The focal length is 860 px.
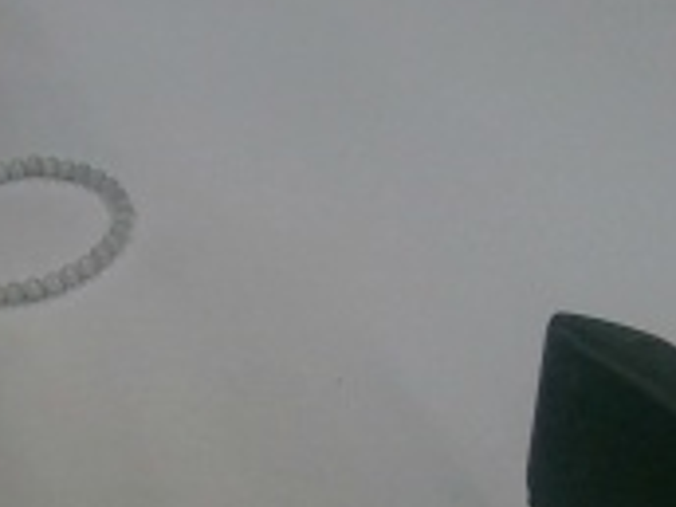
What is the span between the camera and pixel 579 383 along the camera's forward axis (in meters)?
0.10

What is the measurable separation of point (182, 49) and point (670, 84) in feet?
0.63

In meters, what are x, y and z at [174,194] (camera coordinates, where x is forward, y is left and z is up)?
(0.281, 0.054, 0.020)

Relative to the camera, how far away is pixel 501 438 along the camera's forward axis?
23.4cm

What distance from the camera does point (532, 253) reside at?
11.32 inches

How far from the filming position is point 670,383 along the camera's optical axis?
8.8 cm

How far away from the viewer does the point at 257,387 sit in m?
0.23

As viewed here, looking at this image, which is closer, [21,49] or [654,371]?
[654,371]

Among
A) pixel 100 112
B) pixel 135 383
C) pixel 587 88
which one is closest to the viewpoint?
pixel 135 383

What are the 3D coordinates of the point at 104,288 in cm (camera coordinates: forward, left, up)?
(24.7, 7.0, -1.0)

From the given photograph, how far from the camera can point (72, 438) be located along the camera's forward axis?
20.9 centimetres

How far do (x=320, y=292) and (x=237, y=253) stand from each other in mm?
29

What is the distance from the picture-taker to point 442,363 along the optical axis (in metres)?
0.25

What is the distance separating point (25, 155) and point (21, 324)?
0.251ft

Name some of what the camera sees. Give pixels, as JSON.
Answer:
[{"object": "bracelet", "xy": [29, 233]}]

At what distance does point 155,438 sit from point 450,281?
10.6 centimetres

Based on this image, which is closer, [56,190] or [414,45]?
[56,190]

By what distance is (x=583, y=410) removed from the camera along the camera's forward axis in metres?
0.10
